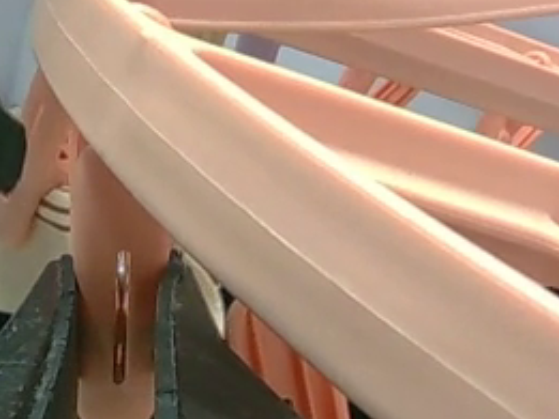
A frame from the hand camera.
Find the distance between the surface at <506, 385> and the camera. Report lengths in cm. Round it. 9
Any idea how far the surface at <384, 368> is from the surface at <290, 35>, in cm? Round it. 7
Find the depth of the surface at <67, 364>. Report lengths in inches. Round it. 4
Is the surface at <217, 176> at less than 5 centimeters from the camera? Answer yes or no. no
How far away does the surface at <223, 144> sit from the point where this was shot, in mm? 104
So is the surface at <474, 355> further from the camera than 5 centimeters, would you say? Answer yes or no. yes
